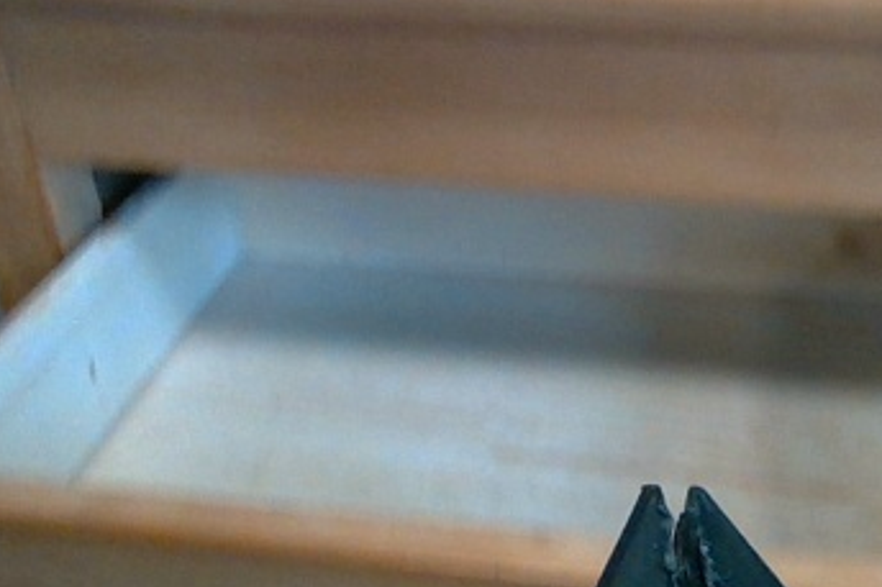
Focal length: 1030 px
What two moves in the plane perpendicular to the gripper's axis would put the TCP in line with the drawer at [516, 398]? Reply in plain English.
Go 30 millimetres left and 193 millimetres down.
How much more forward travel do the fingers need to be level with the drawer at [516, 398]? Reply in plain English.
The drawer at [516, 398]: 278 millimetres.
